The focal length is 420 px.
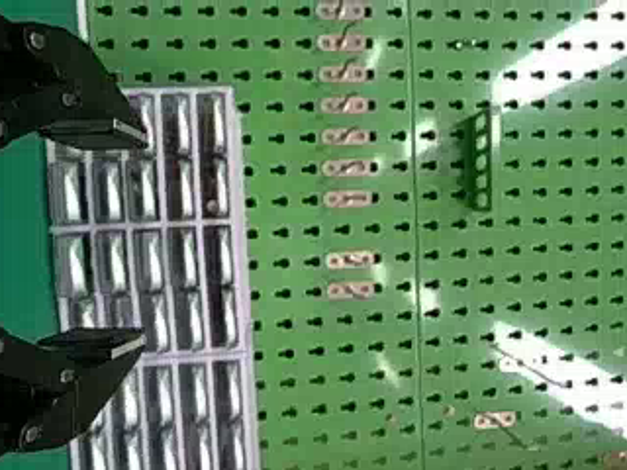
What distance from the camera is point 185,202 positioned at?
0.541 m

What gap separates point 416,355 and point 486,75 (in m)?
0.513

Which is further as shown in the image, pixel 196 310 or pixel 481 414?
pixel 481 414

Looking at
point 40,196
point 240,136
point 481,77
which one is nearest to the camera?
point 40,196

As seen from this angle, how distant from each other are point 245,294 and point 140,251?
15.9cm

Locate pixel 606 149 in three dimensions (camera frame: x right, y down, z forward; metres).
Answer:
(0.536, -0.156, 0.751)

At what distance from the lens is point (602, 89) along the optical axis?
74.5 centimetres

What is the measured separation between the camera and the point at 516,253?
0.756m

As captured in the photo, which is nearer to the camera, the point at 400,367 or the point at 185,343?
the point at 185,343

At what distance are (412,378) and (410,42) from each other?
0.589 metres

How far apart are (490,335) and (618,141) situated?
1.398 ft

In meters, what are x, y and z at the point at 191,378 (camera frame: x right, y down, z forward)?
(-0.160, 0.190, 0.559)

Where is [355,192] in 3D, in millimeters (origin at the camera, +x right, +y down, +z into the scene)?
(73, -72, 722)

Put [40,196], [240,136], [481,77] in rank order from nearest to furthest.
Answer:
[40,196], [240,136], [481,77]

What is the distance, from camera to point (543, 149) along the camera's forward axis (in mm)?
742

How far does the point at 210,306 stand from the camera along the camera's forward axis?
1.815 feet

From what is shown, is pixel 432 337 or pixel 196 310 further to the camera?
pixel 432 337

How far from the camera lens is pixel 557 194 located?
748 mm

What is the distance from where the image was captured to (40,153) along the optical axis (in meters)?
0.523

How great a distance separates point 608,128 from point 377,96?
1.419 feet

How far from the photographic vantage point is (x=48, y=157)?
53.1 cm

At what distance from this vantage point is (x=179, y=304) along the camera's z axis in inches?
21.74

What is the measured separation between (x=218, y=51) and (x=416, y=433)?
0.744m
